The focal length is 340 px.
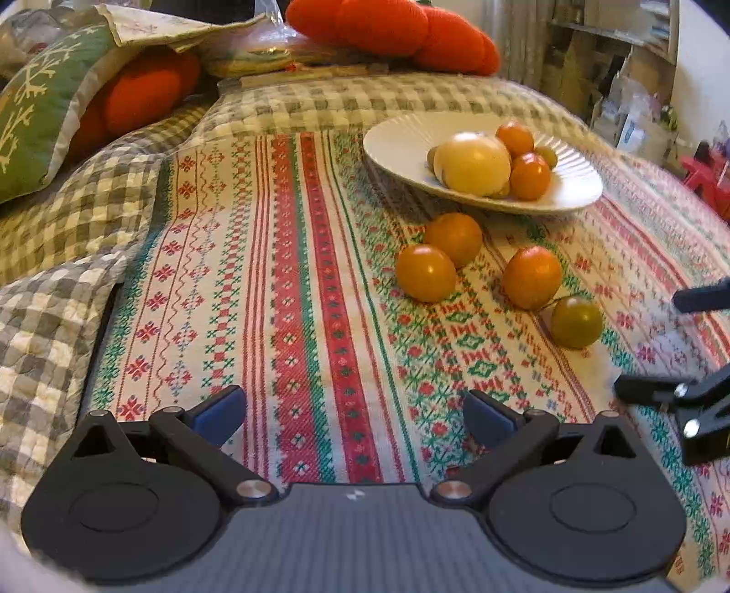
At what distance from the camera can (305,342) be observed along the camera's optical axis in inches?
7.28

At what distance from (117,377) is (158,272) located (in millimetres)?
95

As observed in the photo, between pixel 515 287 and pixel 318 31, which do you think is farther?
pixel 318 31

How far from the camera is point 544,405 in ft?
0.486

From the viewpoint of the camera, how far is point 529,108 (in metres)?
0.349

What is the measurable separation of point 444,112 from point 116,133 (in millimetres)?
440

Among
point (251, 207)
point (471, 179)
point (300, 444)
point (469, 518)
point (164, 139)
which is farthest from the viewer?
point (164, 139)

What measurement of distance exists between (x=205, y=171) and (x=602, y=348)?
365 mm

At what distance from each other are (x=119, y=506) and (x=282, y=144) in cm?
34.2

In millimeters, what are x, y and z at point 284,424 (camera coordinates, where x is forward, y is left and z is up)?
(154, 34, -54)

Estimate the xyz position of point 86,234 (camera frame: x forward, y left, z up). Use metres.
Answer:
(0.223, 0.235, 0.068)

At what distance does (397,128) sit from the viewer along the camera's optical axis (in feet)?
0.988

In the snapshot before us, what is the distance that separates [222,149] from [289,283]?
18.8 centimetres

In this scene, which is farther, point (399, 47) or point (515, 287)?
point (399, 47)

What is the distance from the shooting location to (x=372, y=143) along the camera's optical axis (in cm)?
26.8

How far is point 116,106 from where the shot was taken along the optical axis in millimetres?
315

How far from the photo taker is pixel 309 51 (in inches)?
17.31

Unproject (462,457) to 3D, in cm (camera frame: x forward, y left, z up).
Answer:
(13.6, -4.8, -6.5)

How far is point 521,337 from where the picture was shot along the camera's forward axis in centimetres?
17.7

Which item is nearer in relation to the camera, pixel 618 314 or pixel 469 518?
pixel 469 518

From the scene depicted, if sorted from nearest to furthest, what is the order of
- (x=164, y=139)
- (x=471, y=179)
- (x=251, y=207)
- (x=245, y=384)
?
1. (x=245, y=384)
2. (x=471, y=179)
3. (x=251, y=207)
4. (x=164, y=139)

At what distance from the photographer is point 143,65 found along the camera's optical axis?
322mm

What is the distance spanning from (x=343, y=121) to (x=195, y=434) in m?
0.337
